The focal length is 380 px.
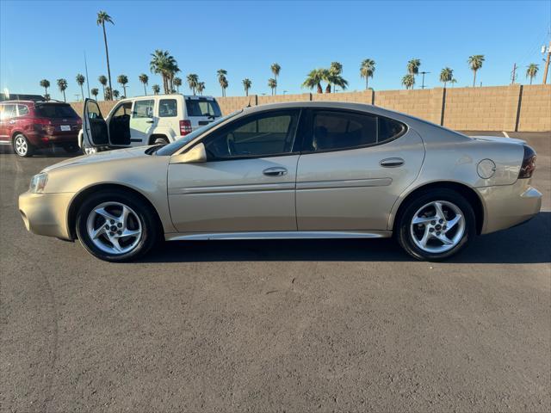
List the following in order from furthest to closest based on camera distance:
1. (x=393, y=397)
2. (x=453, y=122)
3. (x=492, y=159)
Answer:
(x=453, y=122), (x=492, y=159), (x=393, y=397)

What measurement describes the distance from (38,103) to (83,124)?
572 centimetres

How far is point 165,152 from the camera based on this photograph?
3.81 metres

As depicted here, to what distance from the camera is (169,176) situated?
362 cm

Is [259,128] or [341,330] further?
[259,128]

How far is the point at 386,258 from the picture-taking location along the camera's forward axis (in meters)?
3.93

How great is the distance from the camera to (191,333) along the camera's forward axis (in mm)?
2643

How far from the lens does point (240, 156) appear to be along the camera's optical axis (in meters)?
3.64

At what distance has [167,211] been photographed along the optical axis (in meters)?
3.67

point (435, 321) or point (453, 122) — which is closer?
point (435, 321)

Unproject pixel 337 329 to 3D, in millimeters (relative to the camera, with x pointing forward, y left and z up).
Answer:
(2682, -430, -864)

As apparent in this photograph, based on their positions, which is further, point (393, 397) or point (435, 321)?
point (435, 321)

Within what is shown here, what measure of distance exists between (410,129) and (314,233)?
1367mm

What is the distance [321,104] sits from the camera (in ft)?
12.4

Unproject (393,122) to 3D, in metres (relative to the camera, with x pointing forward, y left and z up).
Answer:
(3.74, -1.15, 0.82)

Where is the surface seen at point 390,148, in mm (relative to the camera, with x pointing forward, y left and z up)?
(3635, -1089, 551)

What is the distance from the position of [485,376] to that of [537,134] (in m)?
22.6

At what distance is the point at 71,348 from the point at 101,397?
0.57 meters

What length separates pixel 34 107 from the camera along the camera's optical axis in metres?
11.7

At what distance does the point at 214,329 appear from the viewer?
8.84 ft

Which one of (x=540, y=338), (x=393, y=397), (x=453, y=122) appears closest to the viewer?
(x=393, y=397)

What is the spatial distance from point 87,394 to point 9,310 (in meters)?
1.35

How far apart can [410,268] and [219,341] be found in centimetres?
205
